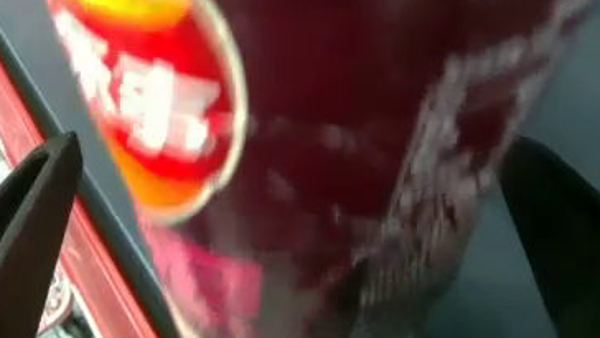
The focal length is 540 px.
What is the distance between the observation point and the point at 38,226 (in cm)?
9.5

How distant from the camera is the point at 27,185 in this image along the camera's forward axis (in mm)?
98

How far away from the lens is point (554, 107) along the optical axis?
0.282 meters

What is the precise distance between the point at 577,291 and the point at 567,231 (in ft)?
0.034

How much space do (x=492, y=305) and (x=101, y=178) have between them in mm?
171

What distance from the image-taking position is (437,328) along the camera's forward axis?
205mm

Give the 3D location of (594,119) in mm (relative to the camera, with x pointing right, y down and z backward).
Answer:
(141, -24, -278)

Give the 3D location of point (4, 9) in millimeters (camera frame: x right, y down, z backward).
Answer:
(-181, -98, -317)

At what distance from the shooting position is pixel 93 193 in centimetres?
23.8

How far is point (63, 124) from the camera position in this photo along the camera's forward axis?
0.850 ft

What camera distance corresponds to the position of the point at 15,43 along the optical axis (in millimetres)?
297

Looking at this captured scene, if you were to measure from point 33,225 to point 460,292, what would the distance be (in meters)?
0.168

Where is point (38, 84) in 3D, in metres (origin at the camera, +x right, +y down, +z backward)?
(-0.139, -0.044, -0.276)

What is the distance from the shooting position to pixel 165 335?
8.38 inches

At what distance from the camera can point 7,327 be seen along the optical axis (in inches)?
3.18
